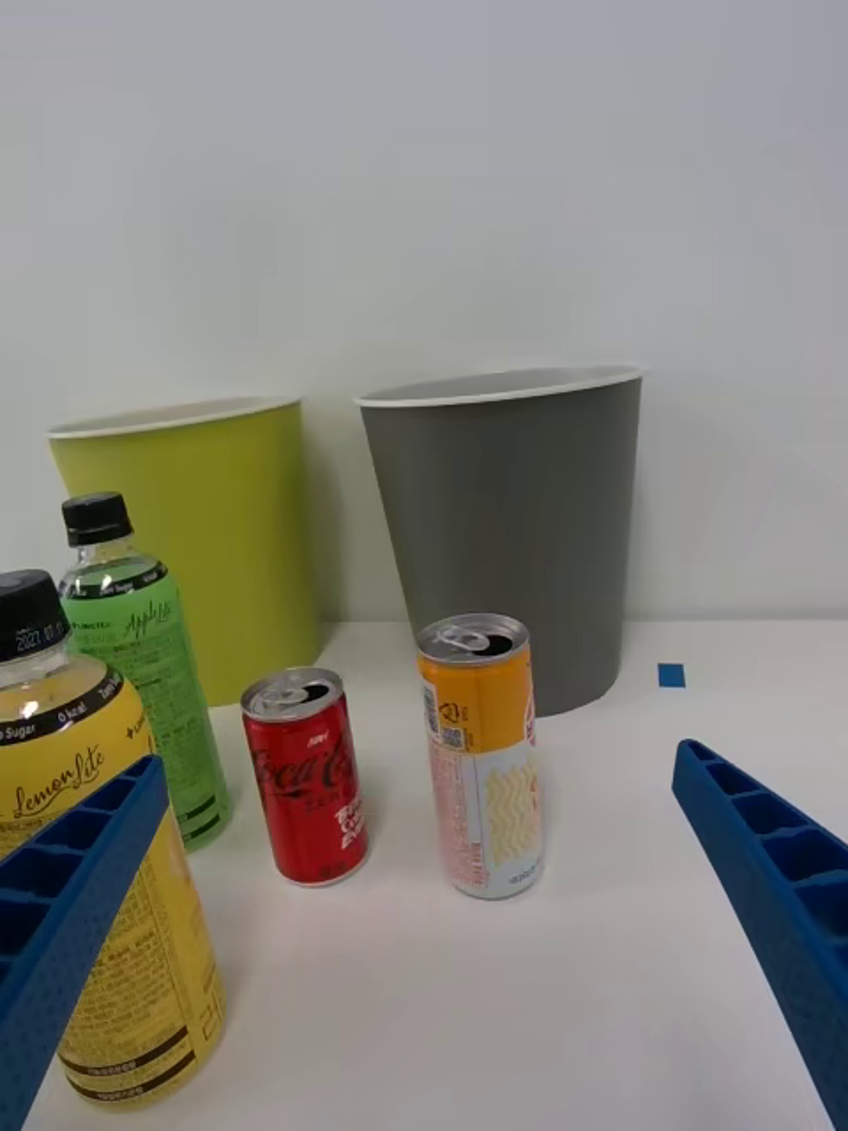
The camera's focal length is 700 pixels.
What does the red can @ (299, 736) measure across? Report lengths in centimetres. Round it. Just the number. 5
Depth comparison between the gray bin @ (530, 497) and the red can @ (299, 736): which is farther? gray bin
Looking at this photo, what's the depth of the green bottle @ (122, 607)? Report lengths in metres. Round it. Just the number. 0.35
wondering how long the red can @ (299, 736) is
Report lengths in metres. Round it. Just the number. 0.11
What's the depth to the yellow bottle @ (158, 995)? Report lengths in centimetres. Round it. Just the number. 25
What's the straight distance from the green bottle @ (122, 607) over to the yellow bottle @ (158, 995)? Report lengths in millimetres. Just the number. 177
